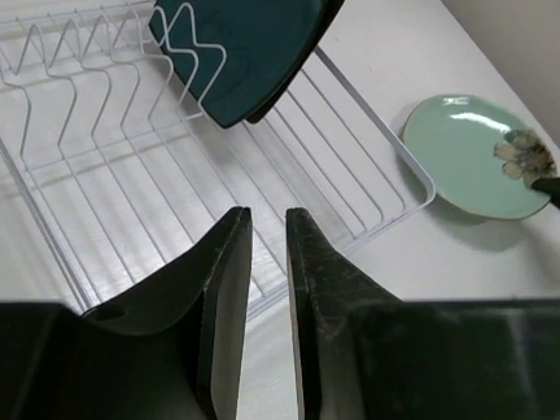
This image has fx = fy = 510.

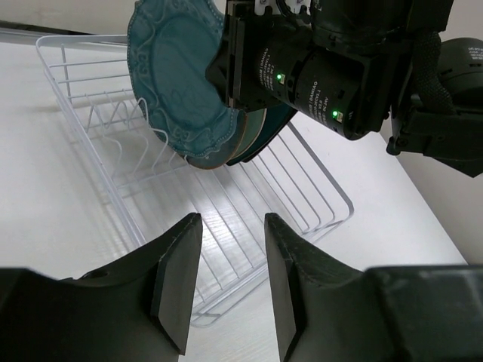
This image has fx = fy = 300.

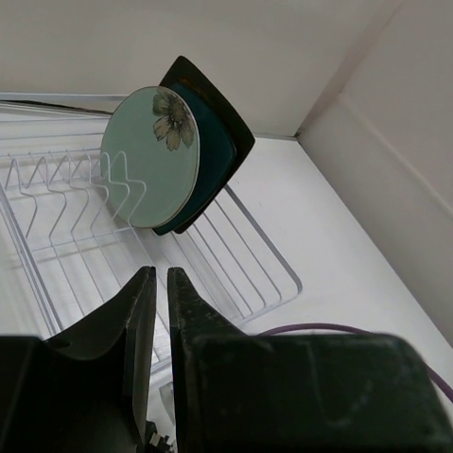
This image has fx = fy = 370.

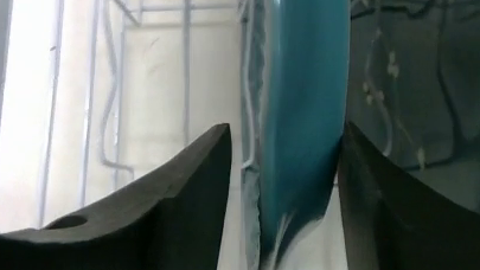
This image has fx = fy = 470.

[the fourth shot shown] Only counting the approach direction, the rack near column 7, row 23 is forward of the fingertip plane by 6 centimeters.
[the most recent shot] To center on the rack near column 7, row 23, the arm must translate left.
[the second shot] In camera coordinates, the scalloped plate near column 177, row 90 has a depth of 39 centimeters.
